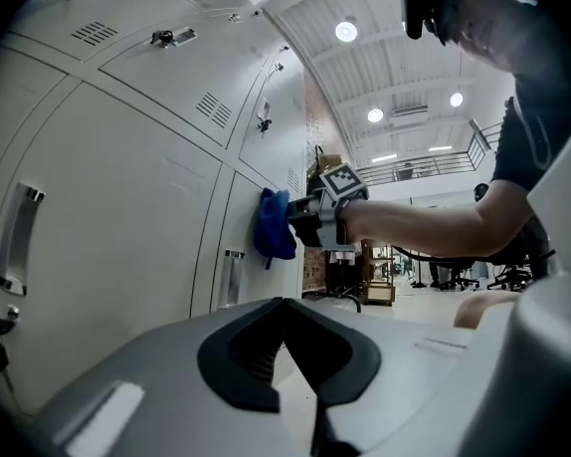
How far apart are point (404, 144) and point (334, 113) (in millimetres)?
1867

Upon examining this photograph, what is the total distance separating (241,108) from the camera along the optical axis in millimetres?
287

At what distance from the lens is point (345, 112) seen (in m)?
2.745

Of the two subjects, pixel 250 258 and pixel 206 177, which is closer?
pixel 206 177

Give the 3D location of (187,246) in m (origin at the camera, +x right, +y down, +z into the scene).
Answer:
(-0.134, 0.025, 0.183)

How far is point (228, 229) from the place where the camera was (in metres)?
0.243

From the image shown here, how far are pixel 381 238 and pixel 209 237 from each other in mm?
280

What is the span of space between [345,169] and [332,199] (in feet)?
0.227

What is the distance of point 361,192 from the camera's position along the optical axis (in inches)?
9.95

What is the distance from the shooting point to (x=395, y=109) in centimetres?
236.9

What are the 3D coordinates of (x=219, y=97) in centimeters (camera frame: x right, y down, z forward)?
(-13.5, -27.1, 23.5)

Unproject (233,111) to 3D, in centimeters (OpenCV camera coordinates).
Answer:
(-11.3, -25.6, 26.7)

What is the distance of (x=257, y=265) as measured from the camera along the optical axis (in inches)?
11.43

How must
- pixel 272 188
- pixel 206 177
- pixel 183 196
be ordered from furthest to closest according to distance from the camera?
pixel 272 188
pixel 206 177
pixel 183 196

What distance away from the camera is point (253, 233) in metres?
0.290

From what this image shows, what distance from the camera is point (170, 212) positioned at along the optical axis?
0.166 m

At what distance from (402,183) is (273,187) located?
9.842ft

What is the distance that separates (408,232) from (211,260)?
0.314 meters

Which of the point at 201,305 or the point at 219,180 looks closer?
the point at 201,305

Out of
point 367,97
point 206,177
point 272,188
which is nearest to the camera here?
point 206,177

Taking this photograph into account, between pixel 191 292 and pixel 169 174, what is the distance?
0.537 ft

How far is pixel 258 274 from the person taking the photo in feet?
0.954

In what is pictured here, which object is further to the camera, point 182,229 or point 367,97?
point 367,97
